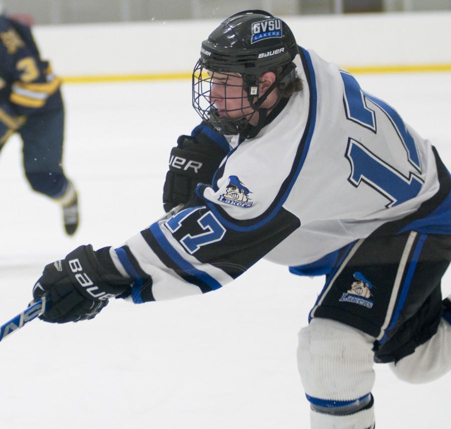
Looking through the camera, the black hockey glove at column 79, row 285 is about 2.59 m away.
The surface at column 239, row 226 is at a depth of 2.52 m.
In the real scene, the black wire face cage at column 224, row 91 and the black hockey helmet at column 244, row 59 are separated by 0.10 m, point to point.
From the look of it, the black wire face cage at column 224, row 91 is 2.65 m from the camera.
The distance between the lens and the black hockey helmet at column 244, row 59 is 2.59 m.
As the crow flies, the surface at column 368, row 278 to the black hockey glove at column 79, row 285 is 0.74 m.
Seen from the camera, the surface at column 70, row 356 lies at a depth of 3.29 m.
The segment joining the surface at column 239, row 226 and the surface at column 70, row 356 has a length of 1.01 m.
